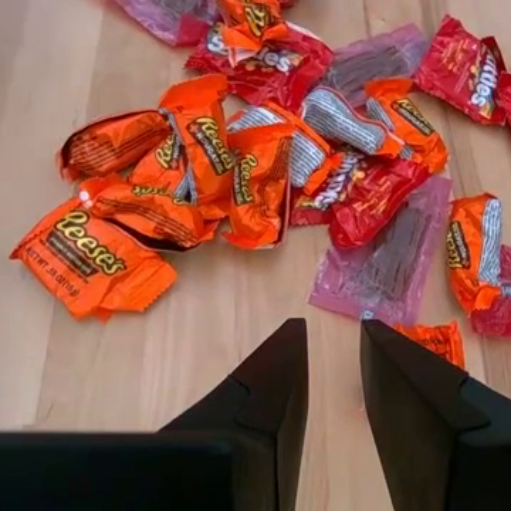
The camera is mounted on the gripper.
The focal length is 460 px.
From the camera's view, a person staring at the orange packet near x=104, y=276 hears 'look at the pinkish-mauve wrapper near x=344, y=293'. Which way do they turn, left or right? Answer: Right.
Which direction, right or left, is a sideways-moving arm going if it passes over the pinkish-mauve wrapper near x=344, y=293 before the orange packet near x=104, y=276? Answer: Left.
